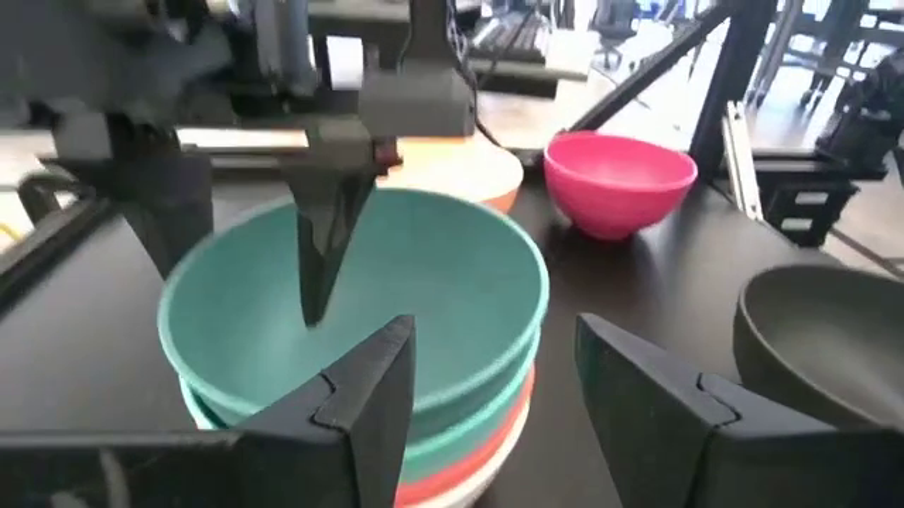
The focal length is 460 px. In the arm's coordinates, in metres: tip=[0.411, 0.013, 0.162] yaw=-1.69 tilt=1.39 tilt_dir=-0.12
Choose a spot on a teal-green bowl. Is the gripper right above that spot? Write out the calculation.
Teal-green bowl: at (353, 305)
Going straight down, the gripper lands: below the picture
Offset right in the picture ≈ -0.064 m
Offset up in the picture ≈ 0.116 m
Picture right, in the arm's axes = (cos(yaw), sin(yaw)) = (cos(-1.69), sin(-1.69)) = (-0.119, -0.993)
Picture up, in the arm's axes = (-sin(yaw), cos(yaw)) = (0.993, -0.119)
Move = offset right × picture right + offset up × picture up = -0.064 × (-0.119, -0.993) + 0.116 × (0.993, -0.119) = (0.123, 0.050) m
Target = tip + move = (0.411, 0.013) + (0.123, 0.050) = (0.534, 0.063) m
Distance to move = √(0.123² + 0.050²) = 0.133 m
Lined up (within 0.02 m)? 0.133 ≥ 0.02, so no
